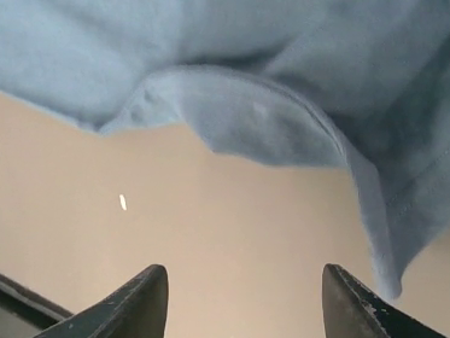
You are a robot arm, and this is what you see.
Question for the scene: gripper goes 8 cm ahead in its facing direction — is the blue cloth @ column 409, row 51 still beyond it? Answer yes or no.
No
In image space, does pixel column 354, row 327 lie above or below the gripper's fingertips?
Below
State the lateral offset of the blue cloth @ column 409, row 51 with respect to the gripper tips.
Right by 2.2 in
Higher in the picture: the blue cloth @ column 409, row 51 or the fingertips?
The blue cloth @ column 409, row 51
